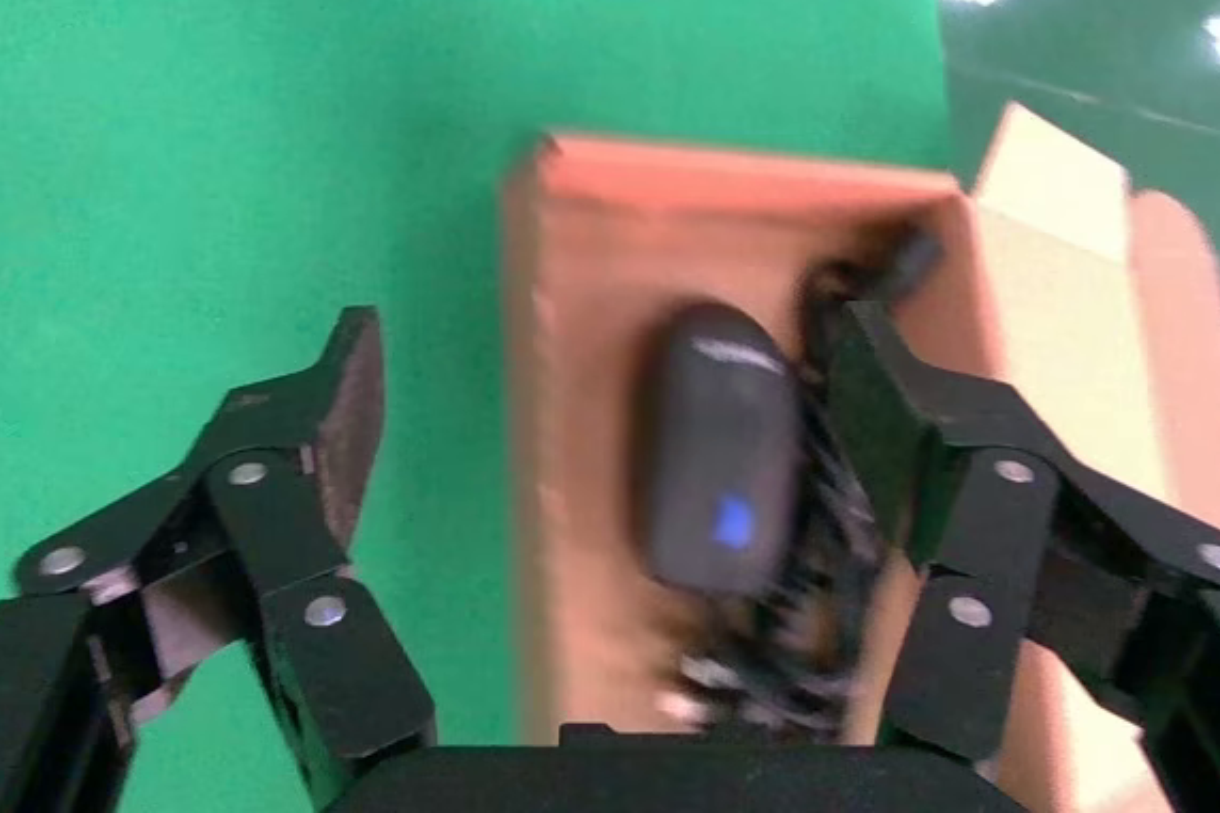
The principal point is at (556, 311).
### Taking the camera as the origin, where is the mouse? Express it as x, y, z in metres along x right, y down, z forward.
(0.056, 0.032, 0.322)

